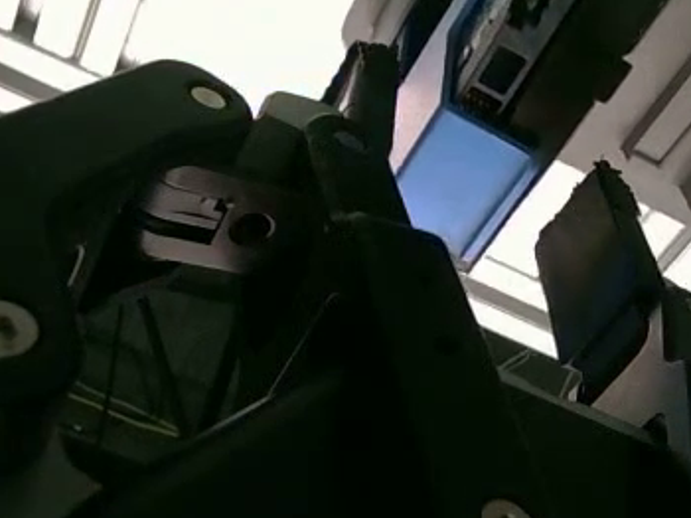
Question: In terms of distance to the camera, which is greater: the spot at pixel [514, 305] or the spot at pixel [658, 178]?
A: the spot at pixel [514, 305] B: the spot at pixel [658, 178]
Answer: A: the spot at pixel [514, 305]

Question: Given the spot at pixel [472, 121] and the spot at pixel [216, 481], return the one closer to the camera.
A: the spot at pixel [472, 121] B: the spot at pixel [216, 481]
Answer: B: the spot at pixel [216, 481]

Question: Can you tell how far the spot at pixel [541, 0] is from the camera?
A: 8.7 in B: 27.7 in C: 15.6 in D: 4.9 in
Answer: D: 4.9 in

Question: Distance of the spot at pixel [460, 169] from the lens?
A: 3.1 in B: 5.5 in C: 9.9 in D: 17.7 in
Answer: B: 5.5 in

